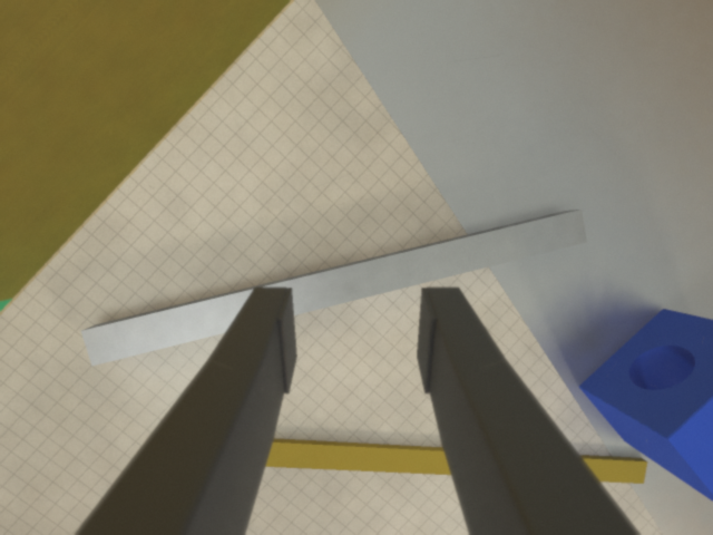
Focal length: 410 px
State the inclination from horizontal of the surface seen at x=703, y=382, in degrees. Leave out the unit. 90
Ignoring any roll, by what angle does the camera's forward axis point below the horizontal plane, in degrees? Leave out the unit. 82
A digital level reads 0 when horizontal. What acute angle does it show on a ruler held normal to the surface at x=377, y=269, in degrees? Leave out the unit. 90
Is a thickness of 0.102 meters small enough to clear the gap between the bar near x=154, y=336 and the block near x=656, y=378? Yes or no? No
